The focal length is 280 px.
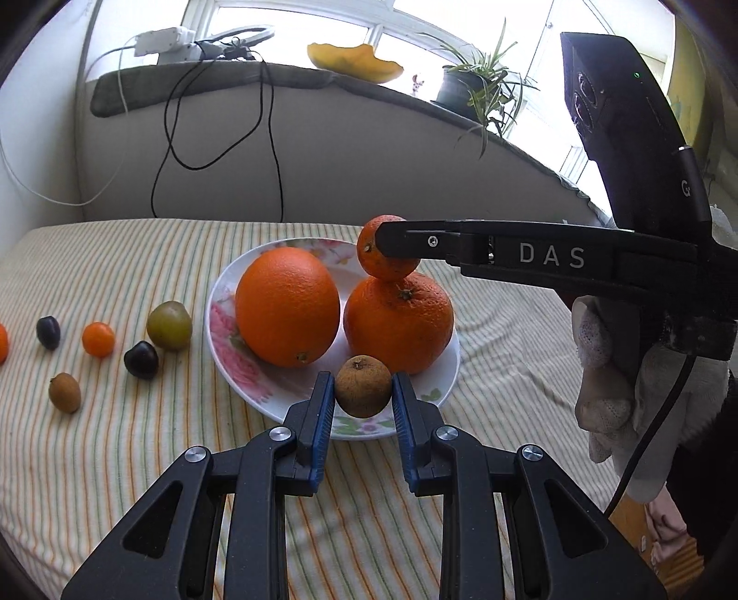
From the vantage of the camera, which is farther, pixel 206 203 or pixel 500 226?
pixel 206 203

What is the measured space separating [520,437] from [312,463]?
0.19 metres

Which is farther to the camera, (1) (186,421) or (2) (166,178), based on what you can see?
(2) (166,178)

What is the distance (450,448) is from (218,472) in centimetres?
6.5

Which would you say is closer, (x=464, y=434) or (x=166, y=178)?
(x=464, y=434)

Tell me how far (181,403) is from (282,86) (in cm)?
43.8

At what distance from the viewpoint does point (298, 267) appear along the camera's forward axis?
15.5 centimetres

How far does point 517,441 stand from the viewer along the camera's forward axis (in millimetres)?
181

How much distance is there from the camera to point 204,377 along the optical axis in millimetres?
157

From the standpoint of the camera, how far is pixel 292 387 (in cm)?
15.8

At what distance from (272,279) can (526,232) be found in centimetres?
12.3

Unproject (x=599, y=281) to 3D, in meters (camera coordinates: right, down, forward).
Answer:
(0.063, -0.007, 0.056)

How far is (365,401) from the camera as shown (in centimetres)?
10.9

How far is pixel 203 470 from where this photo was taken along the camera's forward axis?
0.06 meters

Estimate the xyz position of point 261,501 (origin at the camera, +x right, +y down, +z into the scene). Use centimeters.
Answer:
(-2.3, 4.4, 5.0)

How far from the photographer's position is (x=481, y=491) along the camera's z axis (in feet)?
0.17

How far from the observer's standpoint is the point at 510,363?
9.70 inches
